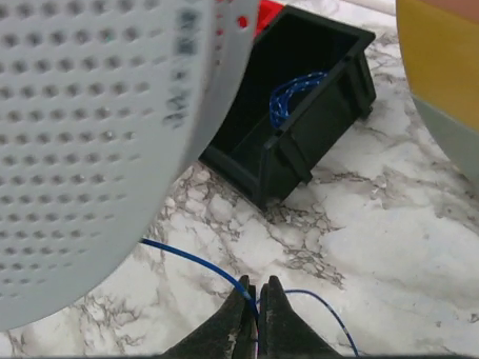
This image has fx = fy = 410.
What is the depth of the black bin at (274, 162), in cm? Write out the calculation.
Actual span ~ 18.5 cm
Edges: (254, 203), (337, 22)
Span in the image = sqrt((337 - 254)**2 + (203 - 22)**2) = 199 px
Depth = focal length * actual span / span in the image = 410 * 18.5 / 199 = 38.1 cm
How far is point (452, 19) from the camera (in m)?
0.206
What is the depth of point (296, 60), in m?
0.462
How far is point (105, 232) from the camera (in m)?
0.090
